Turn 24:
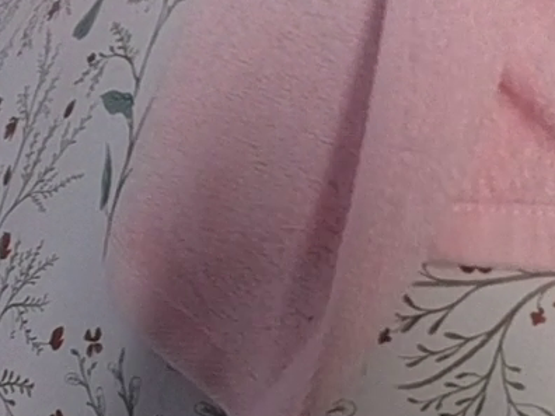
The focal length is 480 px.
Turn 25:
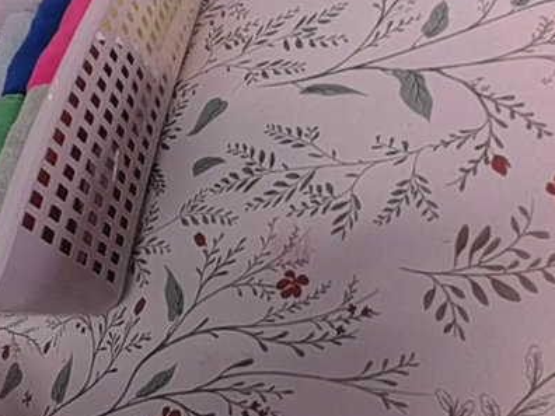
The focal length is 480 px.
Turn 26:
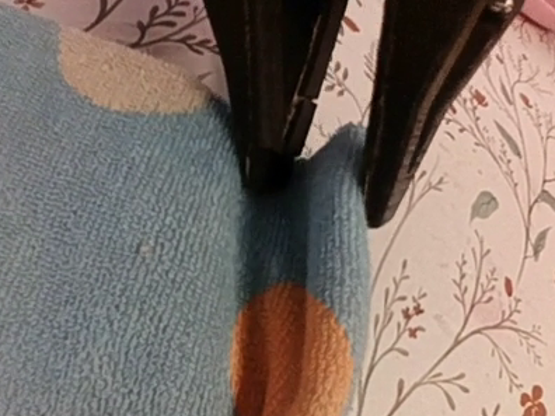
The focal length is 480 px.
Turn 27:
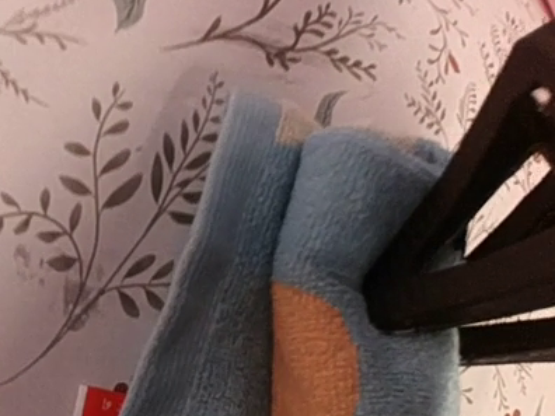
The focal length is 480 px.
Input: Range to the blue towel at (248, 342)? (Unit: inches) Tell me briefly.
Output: It's roughly 4.1in from the lens.
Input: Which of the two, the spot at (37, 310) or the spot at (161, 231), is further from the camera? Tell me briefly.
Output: I think the spot at (161, 231).
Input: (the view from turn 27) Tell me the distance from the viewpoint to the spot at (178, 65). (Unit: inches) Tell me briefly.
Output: Looks like 5.3in.
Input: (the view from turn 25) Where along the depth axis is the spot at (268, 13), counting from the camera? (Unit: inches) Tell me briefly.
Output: 12.6in from the camera.
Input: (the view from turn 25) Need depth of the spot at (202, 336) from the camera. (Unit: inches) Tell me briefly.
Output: Close to 8.8in.
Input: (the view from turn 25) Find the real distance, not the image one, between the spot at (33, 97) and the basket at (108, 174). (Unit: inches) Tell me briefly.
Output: Roughly 3.7in.
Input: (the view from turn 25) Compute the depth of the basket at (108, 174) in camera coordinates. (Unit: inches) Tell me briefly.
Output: About 9.4in.
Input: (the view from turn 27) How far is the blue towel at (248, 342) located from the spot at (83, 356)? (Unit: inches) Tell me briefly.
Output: The distance is about 1.6in.
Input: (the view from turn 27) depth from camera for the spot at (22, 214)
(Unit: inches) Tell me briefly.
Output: Depth: 4.0in.
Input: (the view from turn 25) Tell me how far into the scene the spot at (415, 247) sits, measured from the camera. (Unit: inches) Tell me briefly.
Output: It's 7.7in away.
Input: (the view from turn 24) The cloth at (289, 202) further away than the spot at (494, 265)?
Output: Yep.
